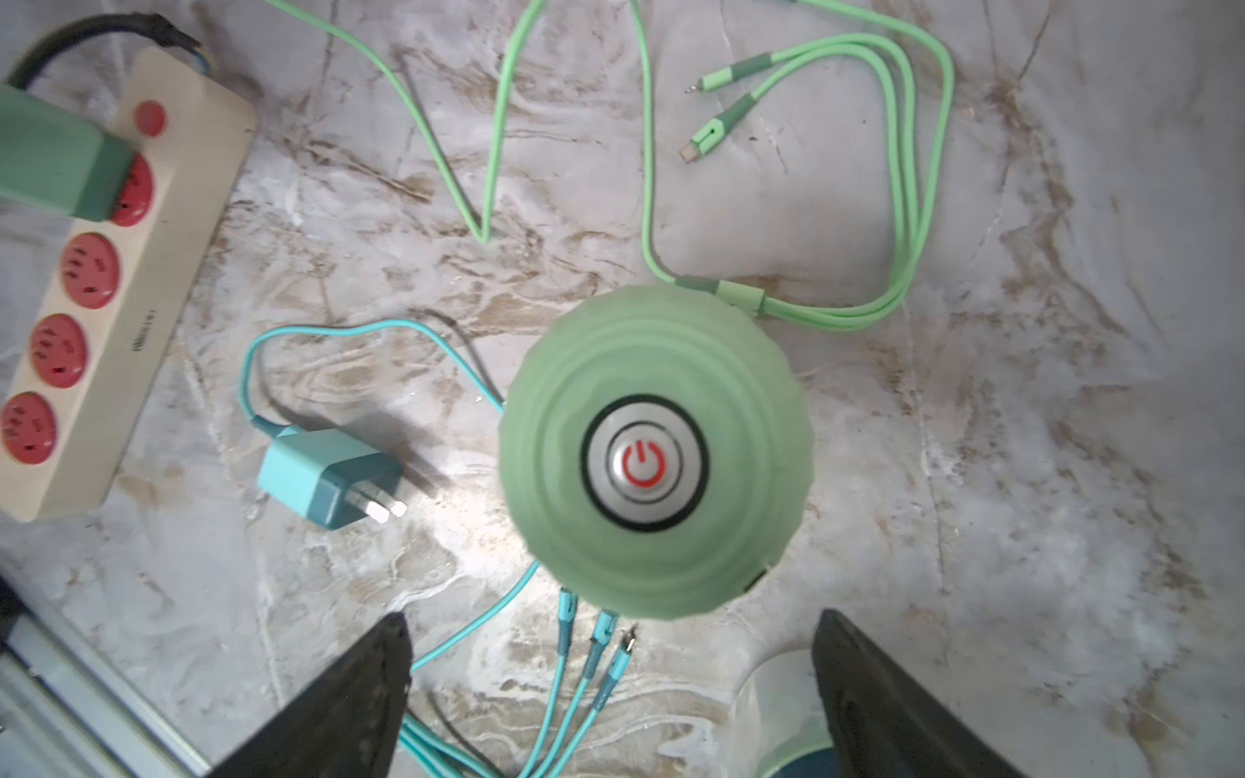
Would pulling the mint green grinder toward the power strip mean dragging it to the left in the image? Yes
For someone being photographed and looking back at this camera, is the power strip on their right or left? Right
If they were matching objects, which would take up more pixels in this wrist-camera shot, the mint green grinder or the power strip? The mint green grinder
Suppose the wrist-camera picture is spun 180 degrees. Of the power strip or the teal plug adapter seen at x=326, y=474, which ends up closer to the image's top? The teal plug adapter
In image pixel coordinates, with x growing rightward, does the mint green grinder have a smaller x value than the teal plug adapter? No
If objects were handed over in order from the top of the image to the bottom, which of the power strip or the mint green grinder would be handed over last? The mint green grinder
